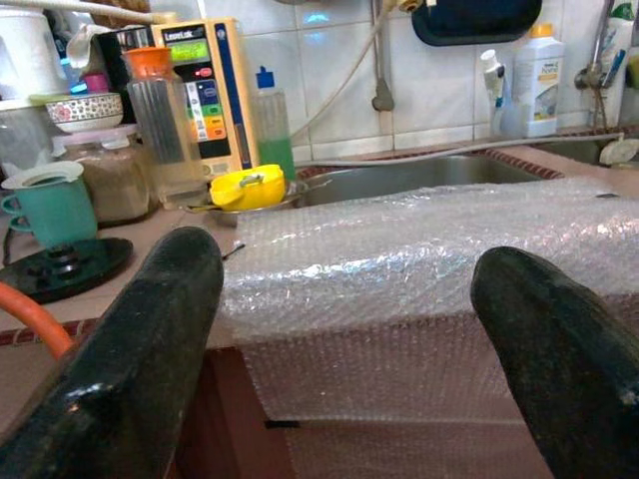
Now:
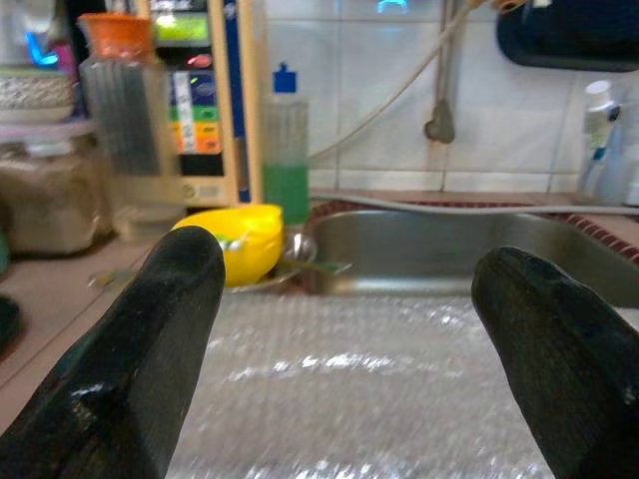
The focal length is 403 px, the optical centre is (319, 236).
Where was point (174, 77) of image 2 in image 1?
[186, 86]
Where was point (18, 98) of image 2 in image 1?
[94, 111]
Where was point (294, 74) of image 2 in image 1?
[271, 73]
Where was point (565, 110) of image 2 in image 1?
[474, 74]
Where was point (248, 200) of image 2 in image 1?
[251, 168]
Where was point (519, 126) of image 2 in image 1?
[442, 91]
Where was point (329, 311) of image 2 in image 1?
[325, 210]
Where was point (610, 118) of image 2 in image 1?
[499, 75]
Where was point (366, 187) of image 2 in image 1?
[336, 155]
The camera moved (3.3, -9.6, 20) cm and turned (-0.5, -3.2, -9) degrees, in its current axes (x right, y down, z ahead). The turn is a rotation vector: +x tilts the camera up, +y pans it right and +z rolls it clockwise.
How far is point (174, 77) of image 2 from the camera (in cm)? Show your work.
Same point in image 1: (186, 86)
Lens distortion: small
With the camera's turn undone = (186, 86) rotated by (0.5, 3.2, 9) degrees = (235, 67)
Shift in x = 235 - 174 = 61 px
Pixels from centre = 235 - 319 = -84 px
Depth = (focal length * move right - pixels from centre * move ahead) / shift = (403 * 3.3 - (-84) * 20) / 61 = (1329.9 - (-1680)) / 61 = 3009.9 / 61 = 49.3 cm
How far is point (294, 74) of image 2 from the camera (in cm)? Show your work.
Same point in image 1: (271, 73)
Lens distortion: small
With the camera's turn undone = (271, 73) rotated by (0.5, 3.2, 9) degrees = (320, 66)
Shift in x = 320 - 294 = 26 px
Pixels from centre = 320 - 319 = 1 px
Depth = (focal length * move right - pixels from centre * move ahead) / shift = (403 * 3.3 - 1 * 20) / 26 = (1329.9 - 20) / 26 = 1309.9 / 26 = 50.4 cm
